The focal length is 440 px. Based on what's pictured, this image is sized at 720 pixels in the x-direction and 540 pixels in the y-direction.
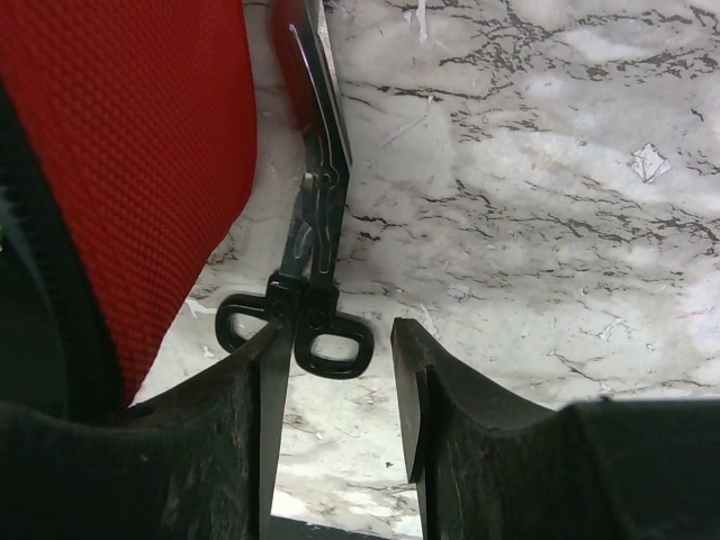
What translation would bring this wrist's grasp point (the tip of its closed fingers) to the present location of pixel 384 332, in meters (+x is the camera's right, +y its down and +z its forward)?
(0.015, 0.005, 0.024)

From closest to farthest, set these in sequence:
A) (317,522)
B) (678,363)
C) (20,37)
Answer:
1. (20,37)
2. (678,363)
3. (317,522)

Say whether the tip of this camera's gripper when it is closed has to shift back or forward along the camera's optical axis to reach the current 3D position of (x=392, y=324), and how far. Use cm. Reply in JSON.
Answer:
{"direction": "forward", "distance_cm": 2.1}

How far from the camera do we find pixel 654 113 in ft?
0.375

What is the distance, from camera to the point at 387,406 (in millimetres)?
203

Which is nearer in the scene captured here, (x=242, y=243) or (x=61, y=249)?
(x=61, y=249)

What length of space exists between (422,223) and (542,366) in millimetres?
84

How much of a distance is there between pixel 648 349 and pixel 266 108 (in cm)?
16.1

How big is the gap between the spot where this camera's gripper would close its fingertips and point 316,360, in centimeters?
4.1

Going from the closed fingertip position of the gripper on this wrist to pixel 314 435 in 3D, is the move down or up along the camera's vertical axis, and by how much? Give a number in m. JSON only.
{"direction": "down", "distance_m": 0.064}

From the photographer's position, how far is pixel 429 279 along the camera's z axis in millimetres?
155

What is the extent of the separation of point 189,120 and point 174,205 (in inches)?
0.70

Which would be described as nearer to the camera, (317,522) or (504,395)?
(504,395)

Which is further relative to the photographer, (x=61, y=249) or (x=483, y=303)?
(x=483, y=303)

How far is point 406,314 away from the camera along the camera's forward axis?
0.166 meters

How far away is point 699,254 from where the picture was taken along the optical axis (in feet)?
0.457

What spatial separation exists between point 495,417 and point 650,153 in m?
0.097

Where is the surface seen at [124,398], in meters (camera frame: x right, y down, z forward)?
(-0.045, 0.024, 0.083)

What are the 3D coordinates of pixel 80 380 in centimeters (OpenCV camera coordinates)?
(-4.9, 1.9, 7.6)

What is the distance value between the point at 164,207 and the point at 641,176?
0.412ft

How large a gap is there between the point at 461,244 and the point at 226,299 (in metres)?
0.089

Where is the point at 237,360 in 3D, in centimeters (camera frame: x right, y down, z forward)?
(-2.9, 2.1, 10.4)

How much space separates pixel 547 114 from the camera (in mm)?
117

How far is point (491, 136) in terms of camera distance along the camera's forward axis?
12.2 centimetres

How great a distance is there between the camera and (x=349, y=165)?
129mm

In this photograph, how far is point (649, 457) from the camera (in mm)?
32

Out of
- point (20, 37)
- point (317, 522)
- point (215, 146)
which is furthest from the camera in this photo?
point (317, 522)
